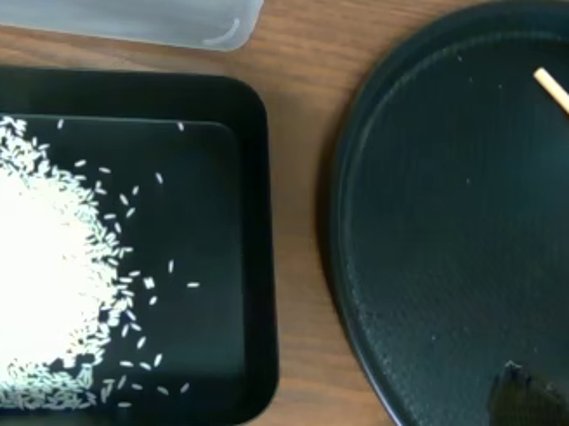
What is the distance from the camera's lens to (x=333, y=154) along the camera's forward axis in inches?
13.80

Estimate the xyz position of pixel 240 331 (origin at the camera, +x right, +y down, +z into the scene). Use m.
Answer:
(-0.025, 0.066, 0.314)

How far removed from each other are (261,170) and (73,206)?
0.109 metres

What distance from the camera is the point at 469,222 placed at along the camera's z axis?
0.366 metres

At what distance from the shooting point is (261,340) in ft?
1.002

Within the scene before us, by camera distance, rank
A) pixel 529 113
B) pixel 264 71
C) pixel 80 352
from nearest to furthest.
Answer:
pixel 80 352 → pixel 264 71 → pixel 529 113

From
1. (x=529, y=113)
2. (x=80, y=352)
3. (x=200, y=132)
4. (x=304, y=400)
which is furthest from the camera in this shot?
(x=529, y=113)

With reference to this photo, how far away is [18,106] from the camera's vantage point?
0.316 metres

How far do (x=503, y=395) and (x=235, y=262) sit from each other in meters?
0.236

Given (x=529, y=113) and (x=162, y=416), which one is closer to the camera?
(x=162, y=416)

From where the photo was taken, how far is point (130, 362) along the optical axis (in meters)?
0.294

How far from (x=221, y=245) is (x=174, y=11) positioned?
0.139 meters

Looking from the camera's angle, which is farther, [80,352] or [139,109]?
[139,109]

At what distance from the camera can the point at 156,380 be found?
295 mm

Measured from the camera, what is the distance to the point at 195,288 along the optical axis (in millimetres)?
314

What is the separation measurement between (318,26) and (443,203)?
147 mm

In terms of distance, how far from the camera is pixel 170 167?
0.332 meters

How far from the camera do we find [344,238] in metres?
0.341

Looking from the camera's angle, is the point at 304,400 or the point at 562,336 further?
the point at 562,336

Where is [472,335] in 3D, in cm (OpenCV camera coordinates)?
(10.8, 7.1, 34.3)

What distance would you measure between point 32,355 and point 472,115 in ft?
1.025

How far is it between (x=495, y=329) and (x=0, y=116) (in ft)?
1.045

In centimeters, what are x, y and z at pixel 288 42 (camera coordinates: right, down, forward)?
(0.2, -11.6, 38.1)
